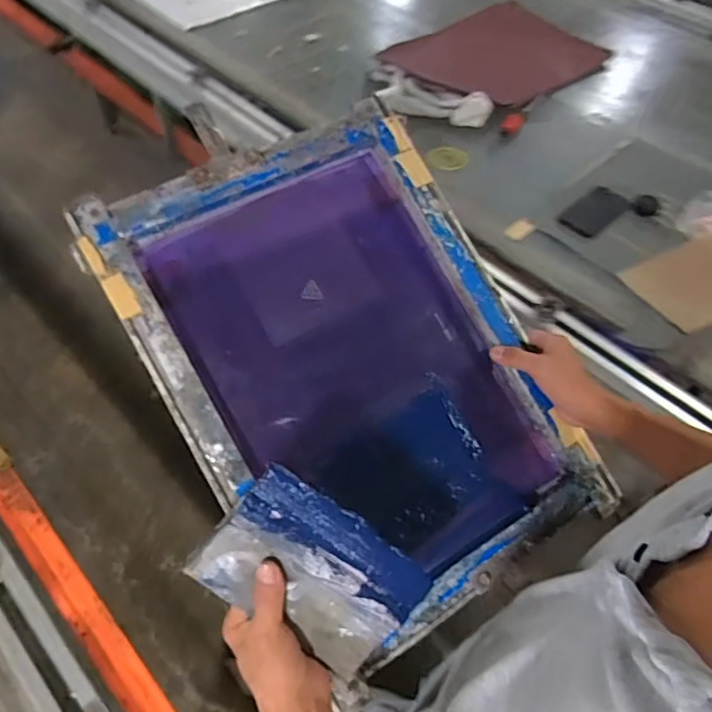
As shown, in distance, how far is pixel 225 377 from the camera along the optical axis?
60.5 cm

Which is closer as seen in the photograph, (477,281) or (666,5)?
(477,281)

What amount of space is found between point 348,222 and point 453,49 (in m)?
1.051

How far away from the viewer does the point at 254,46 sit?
1.465 meters

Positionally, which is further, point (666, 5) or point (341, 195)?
point (666, 5)

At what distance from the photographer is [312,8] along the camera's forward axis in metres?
1.594

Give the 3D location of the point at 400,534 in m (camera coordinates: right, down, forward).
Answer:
(0.048, 0.191, 0.607)

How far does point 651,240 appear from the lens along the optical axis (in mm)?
1068

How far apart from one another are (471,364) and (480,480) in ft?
0.446

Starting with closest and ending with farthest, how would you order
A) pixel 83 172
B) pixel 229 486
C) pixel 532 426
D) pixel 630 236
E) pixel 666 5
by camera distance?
pixel 229 486 → pixel 532 426 → pixel 630 236 → pixel 666 5 → pixel 83 172

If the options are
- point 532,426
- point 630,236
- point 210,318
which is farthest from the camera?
point 630,236

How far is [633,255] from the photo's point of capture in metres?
1.034

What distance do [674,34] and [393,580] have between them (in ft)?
5.558

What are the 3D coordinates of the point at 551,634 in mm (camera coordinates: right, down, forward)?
(120, 170, 345)

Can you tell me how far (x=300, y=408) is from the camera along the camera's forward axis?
62.0 cm

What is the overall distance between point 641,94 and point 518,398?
3.475 ft

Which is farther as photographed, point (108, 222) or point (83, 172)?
point (83, 172)

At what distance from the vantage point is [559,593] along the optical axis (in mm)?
380

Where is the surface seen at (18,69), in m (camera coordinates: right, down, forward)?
(-1.363, -1.157, 2.278)

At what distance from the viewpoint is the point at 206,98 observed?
127.4 centimetres

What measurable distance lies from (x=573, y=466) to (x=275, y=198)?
46.3 cm

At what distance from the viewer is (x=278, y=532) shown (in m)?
0.452

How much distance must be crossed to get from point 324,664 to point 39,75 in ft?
8.653
